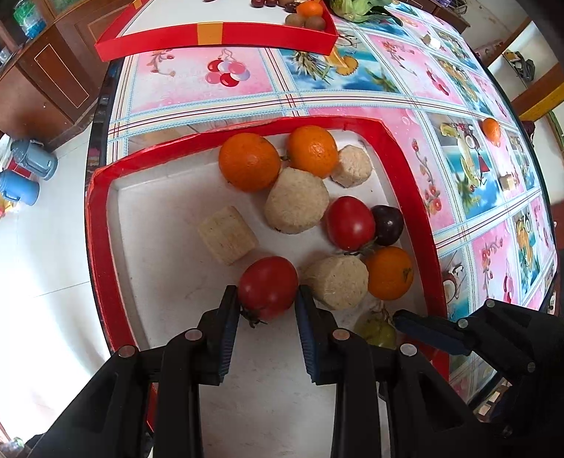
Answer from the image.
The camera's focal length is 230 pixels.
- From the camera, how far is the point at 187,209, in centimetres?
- It's 13.3 cm away.
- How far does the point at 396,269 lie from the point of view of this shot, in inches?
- Roughly 4.8 in from the viewpoint.
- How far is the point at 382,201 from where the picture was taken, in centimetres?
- Maybe 16.0 cm.
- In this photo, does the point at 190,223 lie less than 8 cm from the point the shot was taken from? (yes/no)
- No.
